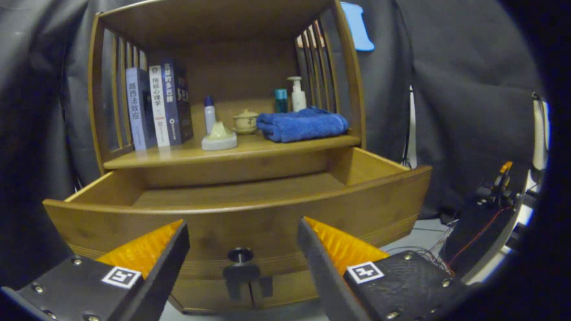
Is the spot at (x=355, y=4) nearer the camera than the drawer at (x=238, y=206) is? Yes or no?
No

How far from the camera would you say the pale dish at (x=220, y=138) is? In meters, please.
0.425m

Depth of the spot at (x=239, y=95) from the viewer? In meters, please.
0.710m

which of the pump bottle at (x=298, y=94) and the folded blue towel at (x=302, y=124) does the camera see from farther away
The pump bottle

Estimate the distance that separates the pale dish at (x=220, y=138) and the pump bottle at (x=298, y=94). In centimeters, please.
36.1cm

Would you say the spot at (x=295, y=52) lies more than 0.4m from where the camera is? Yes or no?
Yes

